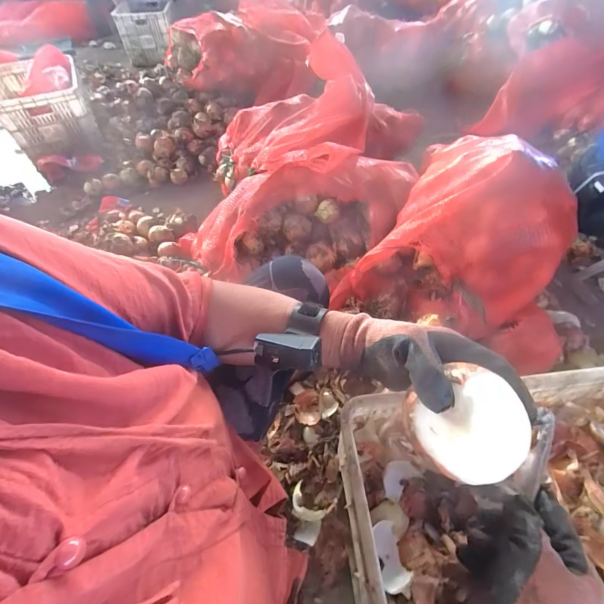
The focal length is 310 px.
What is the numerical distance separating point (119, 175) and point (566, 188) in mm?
1494

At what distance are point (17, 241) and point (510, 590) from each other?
419mm

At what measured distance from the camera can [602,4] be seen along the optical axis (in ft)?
4.402

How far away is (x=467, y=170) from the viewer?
0.792 meters

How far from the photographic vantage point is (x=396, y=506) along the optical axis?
497 millimetres

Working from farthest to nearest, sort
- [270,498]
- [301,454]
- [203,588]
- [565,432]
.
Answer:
[301,454] → [565,432] → [270,498] → [203,588]

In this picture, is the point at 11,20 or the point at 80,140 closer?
the point at 80,140

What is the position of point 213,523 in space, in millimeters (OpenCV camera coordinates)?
(-66, 164, 238)

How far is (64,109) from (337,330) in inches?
58.97

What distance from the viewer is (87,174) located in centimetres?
123.2

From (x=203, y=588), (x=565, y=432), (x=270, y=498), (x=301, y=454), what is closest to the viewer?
(x=203, y=588)

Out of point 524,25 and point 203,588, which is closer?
point 203,588

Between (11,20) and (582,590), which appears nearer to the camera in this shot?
(582,590)

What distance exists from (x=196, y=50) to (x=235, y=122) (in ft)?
1.462

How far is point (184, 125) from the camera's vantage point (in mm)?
1274

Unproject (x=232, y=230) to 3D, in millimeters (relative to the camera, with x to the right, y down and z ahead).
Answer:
(-186, -190, 814)

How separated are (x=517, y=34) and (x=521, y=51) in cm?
9.4

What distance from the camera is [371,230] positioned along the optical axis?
97.6 cm

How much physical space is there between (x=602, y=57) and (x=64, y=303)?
1.933 m

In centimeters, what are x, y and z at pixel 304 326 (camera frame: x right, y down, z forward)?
(0.2, 2.7, 34.7)

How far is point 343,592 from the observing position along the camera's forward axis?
1.967ft

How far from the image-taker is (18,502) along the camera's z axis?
0.132 metres

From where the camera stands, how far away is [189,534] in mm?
217
